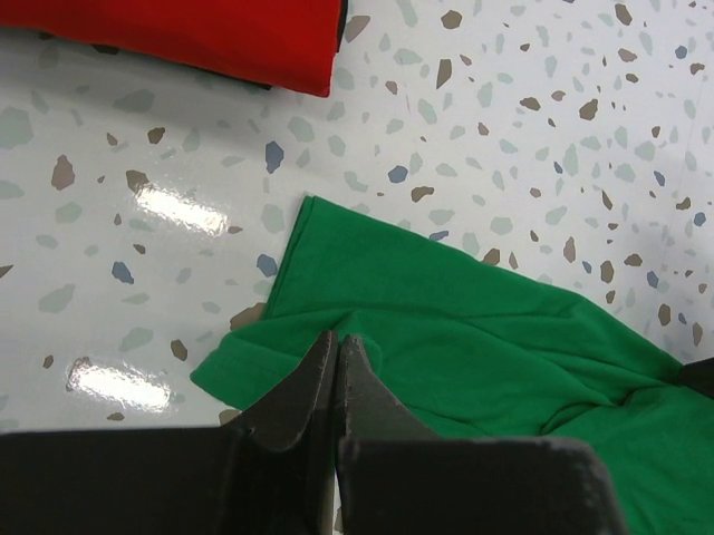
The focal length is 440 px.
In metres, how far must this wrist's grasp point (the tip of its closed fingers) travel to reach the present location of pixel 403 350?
0.154

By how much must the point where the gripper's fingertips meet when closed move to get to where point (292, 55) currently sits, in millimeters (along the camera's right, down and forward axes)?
(-25, -125, 52)

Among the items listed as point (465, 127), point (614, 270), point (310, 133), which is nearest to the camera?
point (310, 133)

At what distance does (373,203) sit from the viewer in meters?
0.309

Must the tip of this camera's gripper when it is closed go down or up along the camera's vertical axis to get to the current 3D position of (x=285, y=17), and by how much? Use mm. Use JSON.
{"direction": "up", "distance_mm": 139}

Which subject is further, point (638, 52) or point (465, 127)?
point (638, 52)

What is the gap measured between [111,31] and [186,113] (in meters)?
0.084

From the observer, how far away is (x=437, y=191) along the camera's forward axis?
0.324 m

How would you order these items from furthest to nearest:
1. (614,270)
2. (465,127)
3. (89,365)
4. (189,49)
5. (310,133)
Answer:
1. (614,270)
2. (465,127)
3. (310,133)
4. (89,365)
5. (189,49)

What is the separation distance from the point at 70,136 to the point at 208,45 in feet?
0.412

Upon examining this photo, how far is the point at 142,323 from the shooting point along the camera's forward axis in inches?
10.38

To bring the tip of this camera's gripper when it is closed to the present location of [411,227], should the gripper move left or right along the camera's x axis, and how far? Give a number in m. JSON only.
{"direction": "right", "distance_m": 0.042}

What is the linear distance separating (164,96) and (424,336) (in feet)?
0.758

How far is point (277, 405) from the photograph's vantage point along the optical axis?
86 millimetres

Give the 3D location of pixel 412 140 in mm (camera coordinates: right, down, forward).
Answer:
(35, -96, 321)

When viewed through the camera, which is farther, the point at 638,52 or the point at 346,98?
the point at 638,52

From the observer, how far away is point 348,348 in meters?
0.125

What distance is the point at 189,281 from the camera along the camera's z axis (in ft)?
0.895

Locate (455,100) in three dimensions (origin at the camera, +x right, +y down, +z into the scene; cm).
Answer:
(7.0, -13.1, 33.3)

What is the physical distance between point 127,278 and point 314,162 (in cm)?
14.0

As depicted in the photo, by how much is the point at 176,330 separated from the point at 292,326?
0.234 feet

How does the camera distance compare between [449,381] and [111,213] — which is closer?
[111,213]

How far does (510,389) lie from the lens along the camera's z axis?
31.4 centimetres

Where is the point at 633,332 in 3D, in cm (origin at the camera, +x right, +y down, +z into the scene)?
(21.8, 5.0, 34.9)

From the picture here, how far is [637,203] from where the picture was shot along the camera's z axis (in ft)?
1.233

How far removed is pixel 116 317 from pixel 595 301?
1.158 ft

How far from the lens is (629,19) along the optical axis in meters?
0.387
